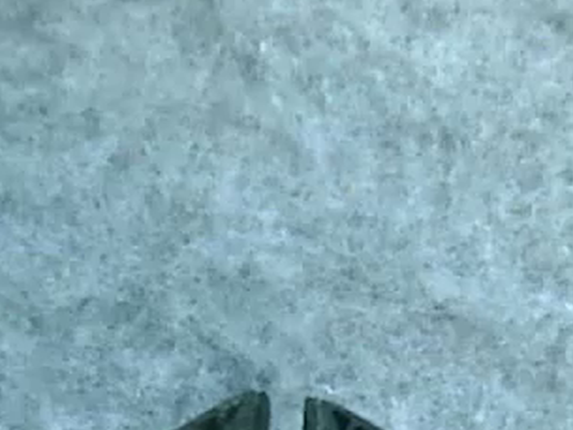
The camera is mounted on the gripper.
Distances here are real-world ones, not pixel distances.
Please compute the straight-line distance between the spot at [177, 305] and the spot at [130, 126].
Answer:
30mm
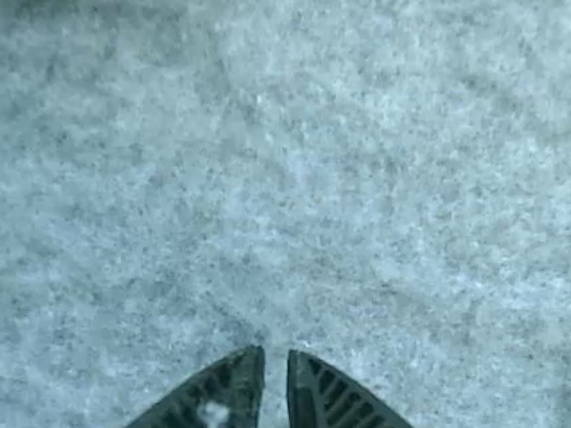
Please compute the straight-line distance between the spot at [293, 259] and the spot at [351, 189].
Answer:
21mm
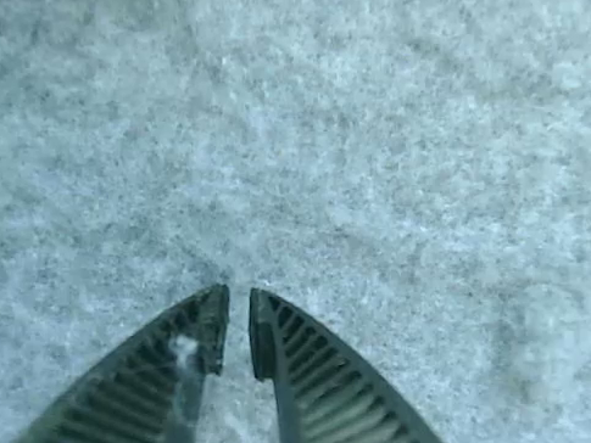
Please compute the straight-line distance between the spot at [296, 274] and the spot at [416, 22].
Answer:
73mm
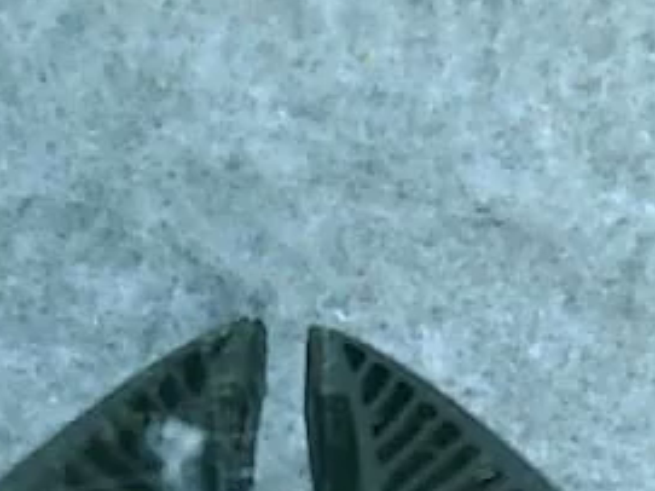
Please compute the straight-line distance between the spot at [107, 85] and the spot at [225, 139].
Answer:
16mm
